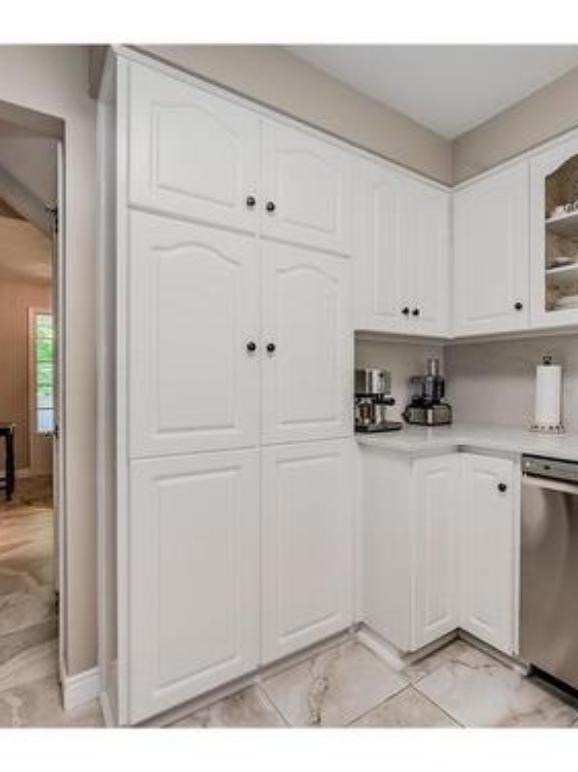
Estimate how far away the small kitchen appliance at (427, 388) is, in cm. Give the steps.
Opposite edges: (428, 359), (428, 426)
True span ~ 36.5 cm
Span in the image = 426 - 359 = 67 px
Focal length ~ 440 px
Distance = focal length * true span / span in the image = 440 * 36.5 / 67 = 239.7 cm
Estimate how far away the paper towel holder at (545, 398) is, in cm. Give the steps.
Opposite edges: (550, 355), (547, 431)
True span ~ 35.7 cm
Span in the image = sqrt((550 - 547)**2 + (431 - 355)**2) = 76 px
Distance = focal length * true span / span in the image = 440 * 35.7 / 76 = 206.7 cm
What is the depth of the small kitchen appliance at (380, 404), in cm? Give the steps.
Opposite edges: (377, 368), (377, 432)
True span ~ 29.1 cm
Span in the image = 432 - 368 = 64 px
Distance = focal length * true span / span in the image = 440 * 29.1 / 64 = 200.1 cm
